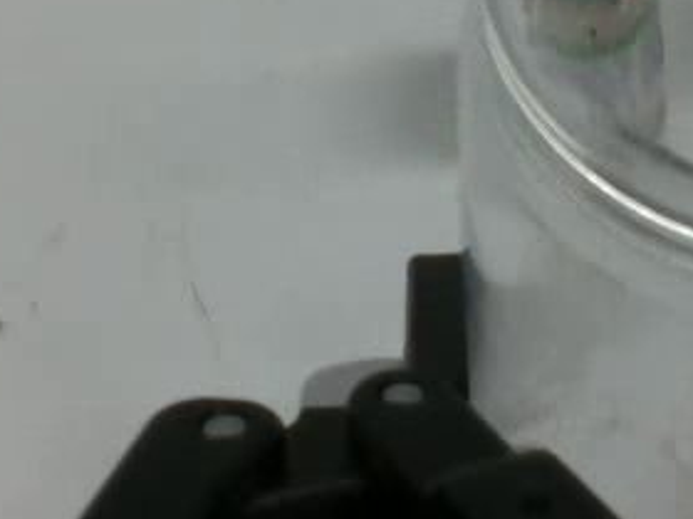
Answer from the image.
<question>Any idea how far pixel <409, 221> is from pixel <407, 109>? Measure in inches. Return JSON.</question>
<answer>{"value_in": 1.4}</answer>
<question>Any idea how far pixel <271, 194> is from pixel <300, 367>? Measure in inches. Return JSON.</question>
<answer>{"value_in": 2.1}</answer>
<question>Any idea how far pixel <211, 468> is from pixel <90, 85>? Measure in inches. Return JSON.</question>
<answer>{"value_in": 12.9}</answer>
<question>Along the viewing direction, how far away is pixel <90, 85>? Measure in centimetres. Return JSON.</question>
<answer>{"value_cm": 45.1}</answer>
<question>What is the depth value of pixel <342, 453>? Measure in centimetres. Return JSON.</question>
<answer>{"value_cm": 14.9}</answer>
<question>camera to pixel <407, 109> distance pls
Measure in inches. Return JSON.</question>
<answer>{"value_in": 16.7}</answer>
